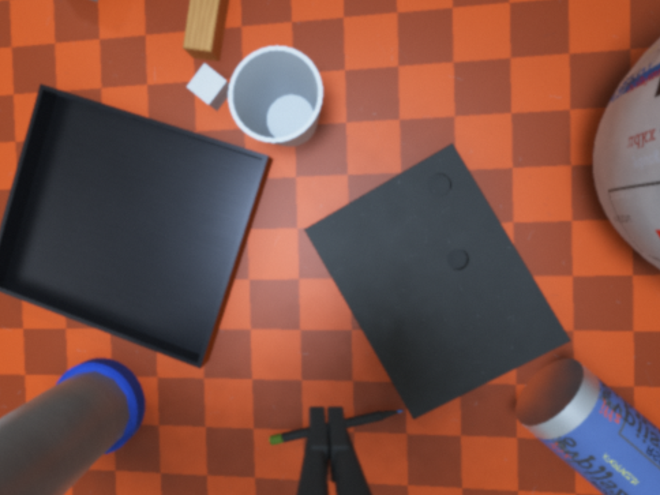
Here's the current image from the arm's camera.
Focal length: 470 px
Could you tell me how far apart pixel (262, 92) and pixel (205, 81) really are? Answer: 57 mm.
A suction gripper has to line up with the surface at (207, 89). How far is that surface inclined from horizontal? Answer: 1 deg.
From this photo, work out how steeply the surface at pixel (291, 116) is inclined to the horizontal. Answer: 0 deg.
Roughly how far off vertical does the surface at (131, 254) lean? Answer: 90 deg.
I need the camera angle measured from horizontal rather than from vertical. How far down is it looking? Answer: 86 deg.
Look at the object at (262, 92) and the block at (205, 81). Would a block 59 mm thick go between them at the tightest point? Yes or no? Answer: No.
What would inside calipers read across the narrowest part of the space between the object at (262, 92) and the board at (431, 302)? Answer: 68 mm.
